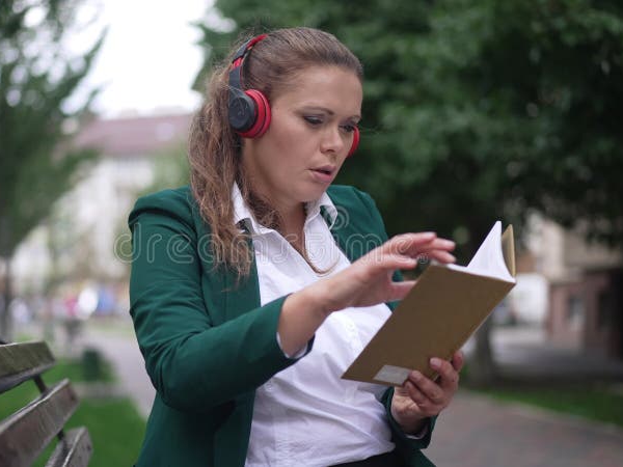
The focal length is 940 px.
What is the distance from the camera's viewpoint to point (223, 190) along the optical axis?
2.09 m

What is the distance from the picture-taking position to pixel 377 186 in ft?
49.0

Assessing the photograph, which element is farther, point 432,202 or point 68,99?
point 68,99

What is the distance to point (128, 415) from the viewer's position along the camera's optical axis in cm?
1055

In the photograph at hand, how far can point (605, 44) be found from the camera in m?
7.41

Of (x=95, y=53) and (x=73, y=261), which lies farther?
(x=73, y=261)

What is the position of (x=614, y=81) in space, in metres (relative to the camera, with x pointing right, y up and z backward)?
(2.54, 1.28, -8.01)

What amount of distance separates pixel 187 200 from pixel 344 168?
43.1 ft

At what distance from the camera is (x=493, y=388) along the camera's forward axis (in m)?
16.7

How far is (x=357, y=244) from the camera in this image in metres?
2.34

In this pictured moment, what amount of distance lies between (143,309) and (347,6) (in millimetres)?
13629

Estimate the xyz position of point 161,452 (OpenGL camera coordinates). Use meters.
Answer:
(-0.31, -0.45, -1.93)

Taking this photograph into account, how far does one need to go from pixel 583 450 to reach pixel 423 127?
529 centimetres

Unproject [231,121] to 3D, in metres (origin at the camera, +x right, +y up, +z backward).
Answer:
(-0.18, 0.25, -2.06)

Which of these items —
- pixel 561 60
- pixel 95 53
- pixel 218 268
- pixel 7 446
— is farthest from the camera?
pixel 95 53

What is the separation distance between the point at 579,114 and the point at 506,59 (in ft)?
3.54

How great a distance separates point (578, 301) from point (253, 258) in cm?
3316

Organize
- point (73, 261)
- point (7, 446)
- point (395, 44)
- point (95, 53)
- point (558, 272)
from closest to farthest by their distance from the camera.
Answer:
point (7, 446) → point (395, 44) → point (95, 53) → point (558, 272) → point (73, 261)

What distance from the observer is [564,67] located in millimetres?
8061

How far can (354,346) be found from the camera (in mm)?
2061

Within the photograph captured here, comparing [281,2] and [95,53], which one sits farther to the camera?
[95,53]

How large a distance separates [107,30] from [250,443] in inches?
654

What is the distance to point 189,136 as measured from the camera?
7.41ft
